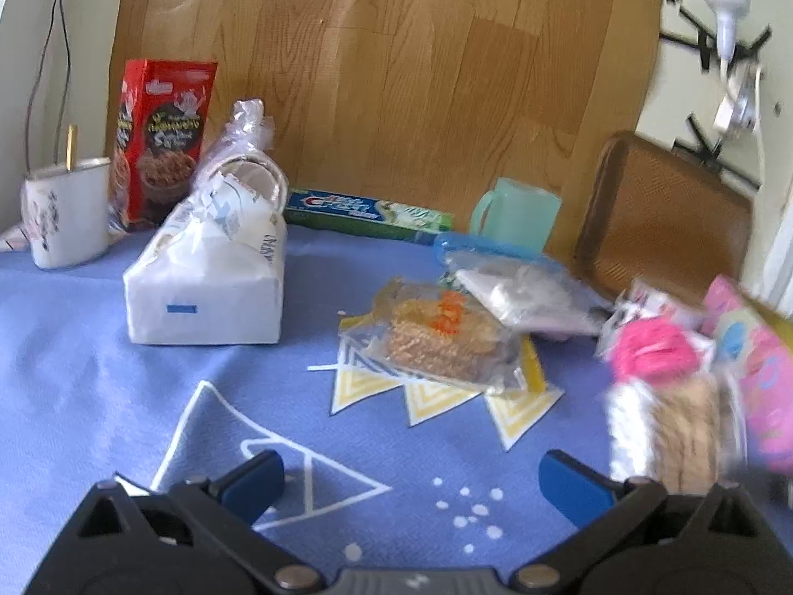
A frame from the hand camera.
[request] Find the distance between the packet seen at 435,333 and the camera. (in inches) Digits only.
[reply] 8.3
[request] What length does the packet seen at 435,333 have, in inches? Digits only.
[reply] 3.8
[request] How far away does the pink soft cloth sit from the point where this was shot, in inches? Digits only.
[reply] 8.6
